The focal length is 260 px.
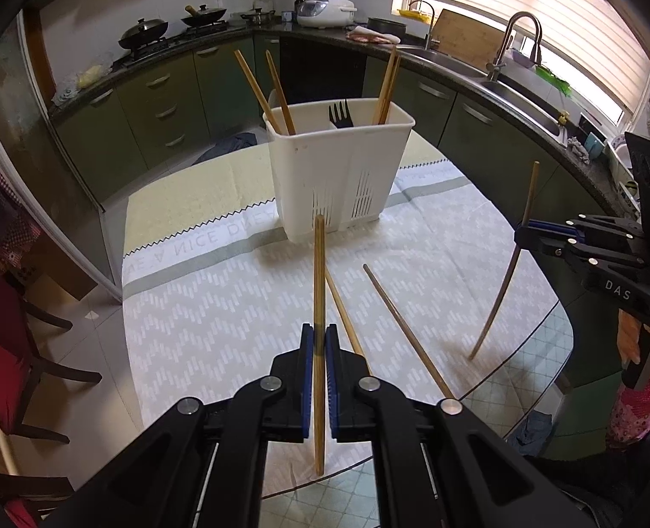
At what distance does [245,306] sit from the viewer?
280 mm

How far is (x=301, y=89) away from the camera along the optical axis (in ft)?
3.91

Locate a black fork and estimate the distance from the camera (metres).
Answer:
[340,115], 0.251 metres

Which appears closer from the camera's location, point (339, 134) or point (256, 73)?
point (339, 134)

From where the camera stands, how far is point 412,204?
380 millimetres

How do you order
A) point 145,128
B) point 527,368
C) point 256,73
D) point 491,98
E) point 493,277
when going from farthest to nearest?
point 256,73, point 145,128, point 491,98, point 493,277, point 527,368

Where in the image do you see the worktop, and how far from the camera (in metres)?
(217, 313), 0.273 metres

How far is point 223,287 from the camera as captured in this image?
0.951 ft

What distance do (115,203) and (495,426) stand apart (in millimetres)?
1990

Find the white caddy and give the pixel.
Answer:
(341, 168)

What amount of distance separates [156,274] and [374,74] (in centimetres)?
102.8

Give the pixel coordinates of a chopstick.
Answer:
(319, 287)

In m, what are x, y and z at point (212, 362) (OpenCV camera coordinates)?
(-0.117, 0.103, 0.244)

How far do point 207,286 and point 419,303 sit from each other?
0.827 ft

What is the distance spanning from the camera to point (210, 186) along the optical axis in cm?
37.7

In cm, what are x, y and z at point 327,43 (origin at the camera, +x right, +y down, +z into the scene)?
(2.0, -96.9, 85.2)

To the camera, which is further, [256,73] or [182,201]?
[256,73]

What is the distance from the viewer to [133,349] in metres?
0.24

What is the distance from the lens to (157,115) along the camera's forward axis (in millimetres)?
1108

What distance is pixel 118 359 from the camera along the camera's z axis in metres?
0.83
